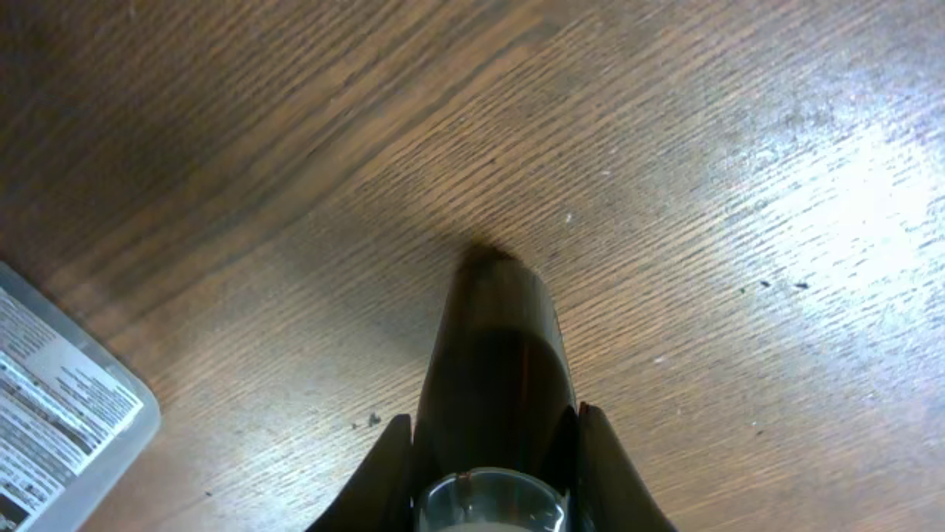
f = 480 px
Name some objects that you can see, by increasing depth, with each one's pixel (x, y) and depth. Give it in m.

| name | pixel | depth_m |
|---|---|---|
| clear plastic container | [477, 500] | 0.071 |
| clear plastic container | [73, 418] | 0.147 |

